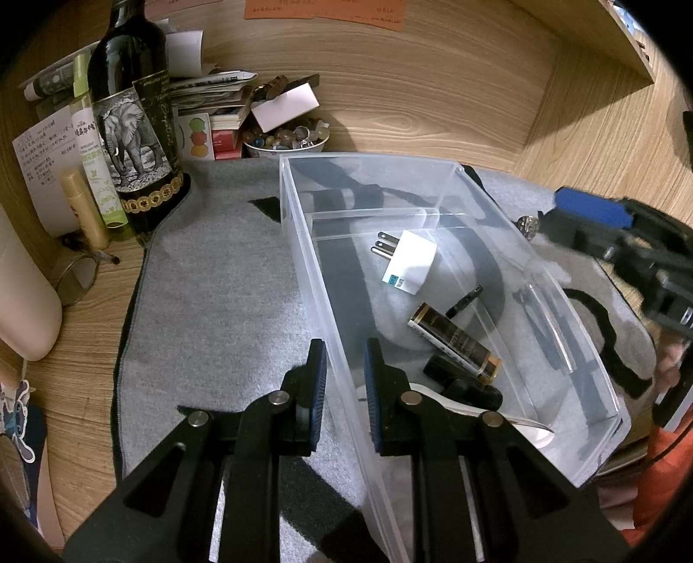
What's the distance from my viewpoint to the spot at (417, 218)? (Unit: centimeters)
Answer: Depth: 25.2 cm.
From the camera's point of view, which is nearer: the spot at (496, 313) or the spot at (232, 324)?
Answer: The spot at (232, 324) is nearer.
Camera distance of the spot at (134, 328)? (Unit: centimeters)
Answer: Somewhere near 15.3 cm.
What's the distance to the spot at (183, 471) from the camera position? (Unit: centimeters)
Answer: I'd estimate 4.3 cm.
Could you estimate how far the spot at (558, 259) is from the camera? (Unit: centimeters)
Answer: It's 28.2 cm away.
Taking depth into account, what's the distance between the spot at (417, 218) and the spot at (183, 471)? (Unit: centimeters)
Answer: ~26.0 cm
